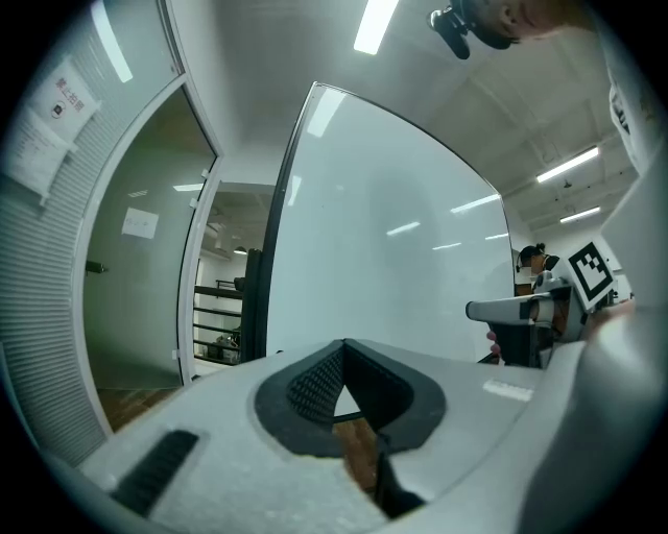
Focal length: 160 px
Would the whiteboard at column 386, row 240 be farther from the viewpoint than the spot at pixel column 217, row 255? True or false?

False.

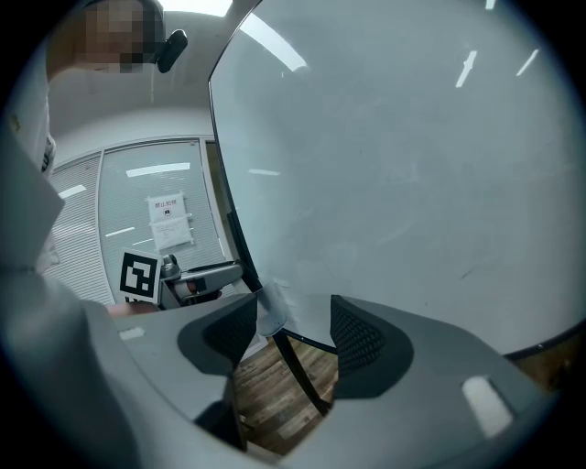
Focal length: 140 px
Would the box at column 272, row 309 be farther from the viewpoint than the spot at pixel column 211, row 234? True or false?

False.

